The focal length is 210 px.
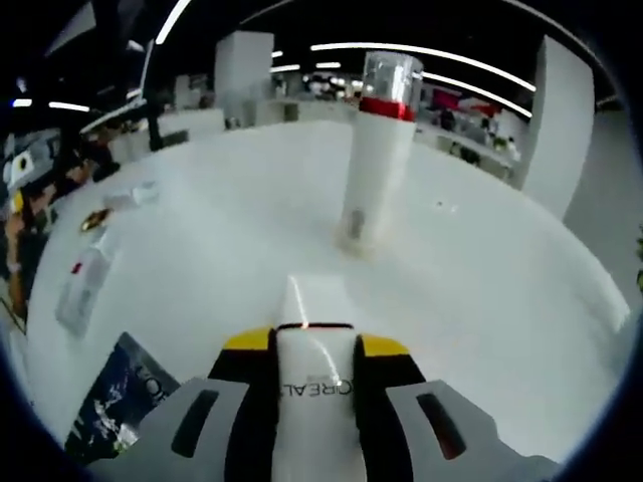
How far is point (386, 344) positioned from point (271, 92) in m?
4.917

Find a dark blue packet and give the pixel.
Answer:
(120,402)

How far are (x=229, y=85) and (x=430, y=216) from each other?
15.376 feet

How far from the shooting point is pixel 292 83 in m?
4.316

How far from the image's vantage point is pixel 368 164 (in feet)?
0.473

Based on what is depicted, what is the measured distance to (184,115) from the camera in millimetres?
1432

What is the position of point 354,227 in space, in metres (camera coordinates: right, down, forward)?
(0.029, -0.011, 0.178)

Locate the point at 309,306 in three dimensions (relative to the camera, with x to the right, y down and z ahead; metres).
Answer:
(-0.005, 0.033, 0.102)

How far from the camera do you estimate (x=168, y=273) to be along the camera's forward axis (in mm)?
153

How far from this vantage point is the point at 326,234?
0.214 m

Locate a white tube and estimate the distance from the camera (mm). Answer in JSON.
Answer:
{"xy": [309, 311], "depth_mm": 99}

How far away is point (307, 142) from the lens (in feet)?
1.712

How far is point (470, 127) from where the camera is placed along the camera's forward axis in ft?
8.826

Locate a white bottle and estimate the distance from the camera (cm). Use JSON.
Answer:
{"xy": [380, 151], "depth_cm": 13.3}

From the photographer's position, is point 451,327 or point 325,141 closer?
point 451,327

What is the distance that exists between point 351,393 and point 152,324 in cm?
14.2

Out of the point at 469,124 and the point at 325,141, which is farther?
the point at 469,124

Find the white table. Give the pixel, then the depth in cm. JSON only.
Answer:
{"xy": [482, 271], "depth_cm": 18.6}

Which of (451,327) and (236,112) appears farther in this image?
(236,112)

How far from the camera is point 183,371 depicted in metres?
0.094

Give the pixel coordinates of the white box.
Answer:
(80, 286)

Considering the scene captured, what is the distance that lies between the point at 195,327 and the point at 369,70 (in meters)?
0.212
